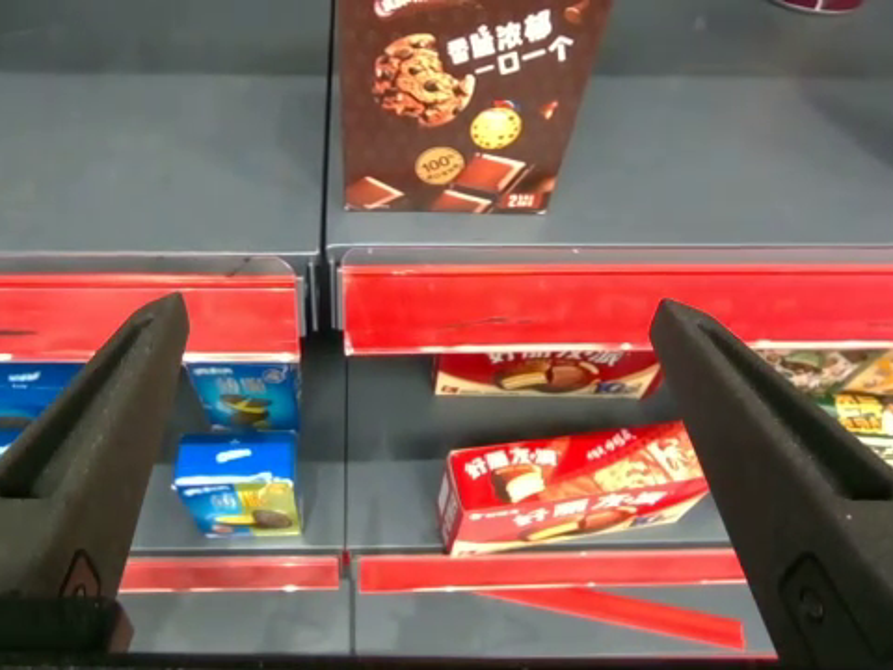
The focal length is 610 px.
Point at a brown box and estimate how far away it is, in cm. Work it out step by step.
Location: (464, 67)
Edge pixels: (343, 107), (579, 107)
Size in pixels = 579 - 343 = 236 px
Real size ~ 9.0 cm
Depth = focal length * real size / size in pixels = 610 * 9.0 / 236 = 23.3 cm
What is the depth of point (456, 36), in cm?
21.0
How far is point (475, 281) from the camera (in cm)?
26.4
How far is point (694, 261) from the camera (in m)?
0.271
